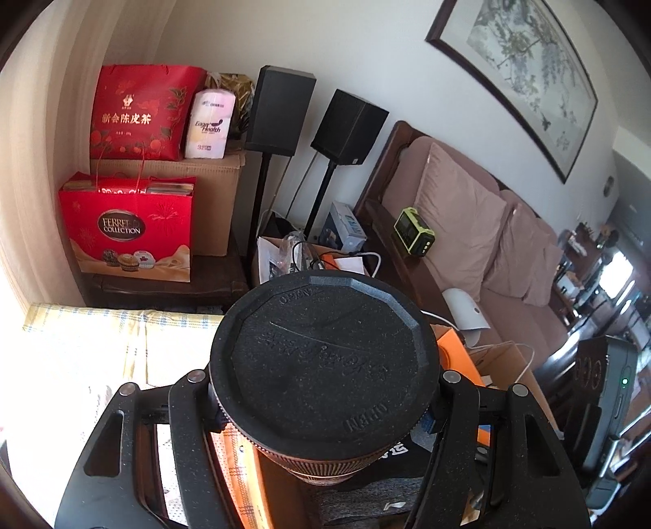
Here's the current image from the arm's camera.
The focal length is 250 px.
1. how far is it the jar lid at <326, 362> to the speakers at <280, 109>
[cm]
roughly 60.1 cm
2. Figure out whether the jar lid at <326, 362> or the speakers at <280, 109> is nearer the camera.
the jar lid
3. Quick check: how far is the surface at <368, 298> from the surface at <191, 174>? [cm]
roughly 51.6 cm
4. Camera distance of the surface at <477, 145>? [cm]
roughly 96.9 cm
